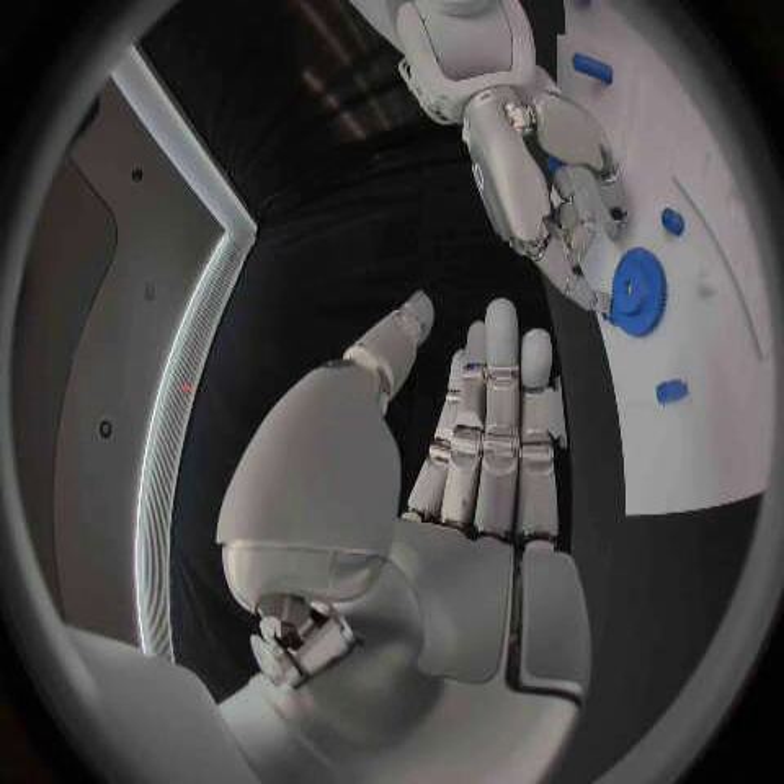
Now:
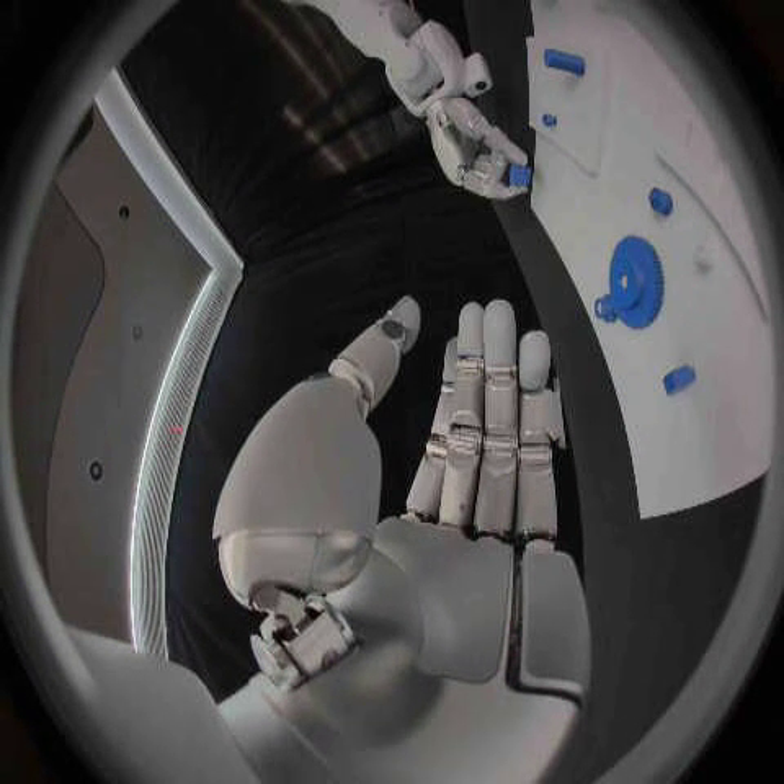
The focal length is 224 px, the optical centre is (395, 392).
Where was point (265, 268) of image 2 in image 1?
[279, 232]
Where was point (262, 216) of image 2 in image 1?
[277, 180]
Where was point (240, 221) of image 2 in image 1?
[255, 184]
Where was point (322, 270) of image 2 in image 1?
[337, 237]
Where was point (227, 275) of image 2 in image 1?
[240, 237]
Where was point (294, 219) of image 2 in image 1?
[310, 184]
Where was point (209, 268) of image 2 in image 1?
[222, 230]
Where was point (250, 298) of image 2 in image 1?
[263, 261]
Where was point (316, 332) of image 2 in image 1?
[328, 299]
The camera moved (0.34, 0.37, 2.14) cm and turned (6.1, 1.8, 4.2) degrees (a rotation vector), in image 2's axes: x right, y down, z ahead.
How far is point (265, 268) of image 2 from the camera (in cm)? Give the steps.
In image 1: (279, 232)
Lens distortion: too large to triangulate
Depth ≈ 138.9 cm
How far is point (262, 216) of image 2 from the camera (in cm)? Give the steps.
In image 1: (277, 180)
Lens distortion: too large to triangulate
Depth ≈ 128.9 cm
